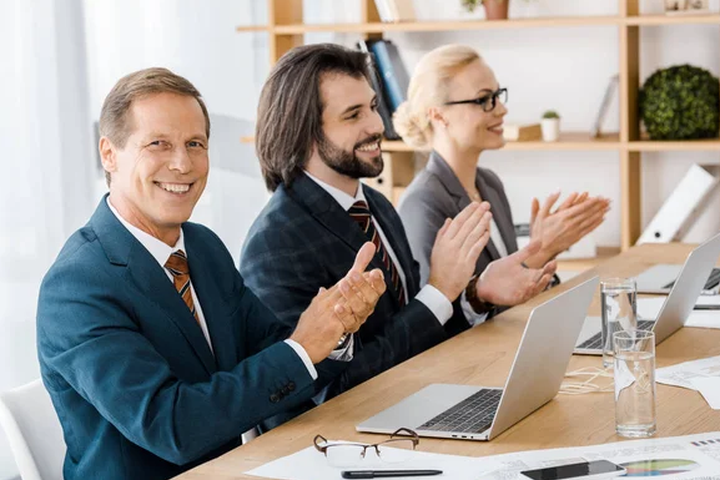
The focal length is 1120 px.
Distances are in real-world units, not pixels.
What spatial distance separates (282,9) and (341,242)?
7.32ft

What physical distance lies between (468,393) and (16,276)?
1742 mm

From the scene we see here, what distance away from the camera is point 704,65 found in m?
4.39

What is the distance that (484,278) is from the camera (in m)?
2.80

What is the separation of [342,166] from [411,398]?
2.62 feet

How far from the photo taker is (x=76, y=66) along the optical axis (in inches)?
140

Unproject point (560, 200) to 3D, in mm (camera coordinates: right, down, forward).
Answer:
(851, -169, 4762)

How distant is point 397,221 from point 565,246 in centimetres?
53

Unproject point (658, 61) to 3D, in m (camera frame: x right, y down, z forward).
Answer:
(1.18, -0.71, 4.45)

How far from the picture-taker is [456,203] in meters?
3.25

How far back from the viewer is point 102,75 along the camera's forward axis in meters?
3.70

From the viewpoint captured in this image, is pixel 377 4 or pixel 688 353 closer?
pixel 688 353

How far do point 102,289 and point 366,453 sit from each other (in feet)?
1.70

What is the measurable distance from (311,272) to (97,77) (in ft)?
4.95

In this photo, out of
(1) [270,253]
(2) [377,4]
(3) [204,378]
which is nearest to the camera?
(3) [204,378]

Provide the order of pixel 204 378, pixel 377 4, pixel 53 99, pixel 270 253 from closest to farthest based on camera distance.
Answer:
pixel 204 378, pixel 270 253, pixel 53 99, pixel 377 4

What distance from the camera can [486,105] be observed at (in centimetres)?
342

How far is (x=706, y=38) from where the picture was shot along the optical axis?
4.38 metres

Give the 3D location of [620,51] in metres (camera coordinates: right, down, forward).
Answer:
(0.98, -0.71, 4.21)

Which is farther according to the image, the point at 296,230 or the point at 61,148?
the point at 61,148

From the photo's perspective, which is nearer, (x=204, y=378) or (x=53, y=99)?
(x=204, y=378)

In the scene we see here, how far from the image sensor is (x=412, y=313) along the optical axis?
2.55 metres

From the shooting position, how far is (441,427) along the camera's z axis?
5.98 feet
